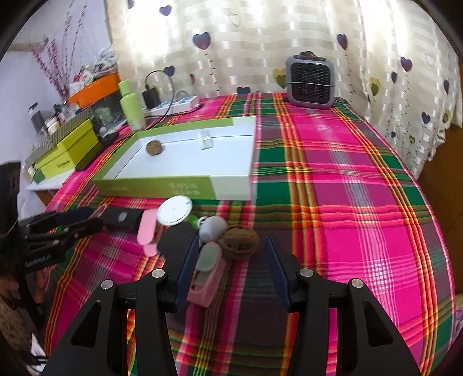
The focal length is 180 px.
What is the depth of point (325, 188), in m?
0.181
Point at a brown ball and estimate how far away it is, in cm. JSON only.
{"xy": [155, 148], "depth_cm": 28.1}
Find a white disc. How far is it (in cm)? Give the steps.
Location: (175, 211)
Endpoints: (156, 219), (192, 201)
Size in the image = sqrt((192 - 156)^2 + (219 - 201)^2) = 40 px
True size ≈ 3.6 cm
Distance = focal length * true size / size in the image = 180 * 3.6 / 40 = 16.2 cm
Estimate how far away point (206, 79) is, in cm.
51.3
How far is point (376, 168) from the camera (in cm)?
19.0
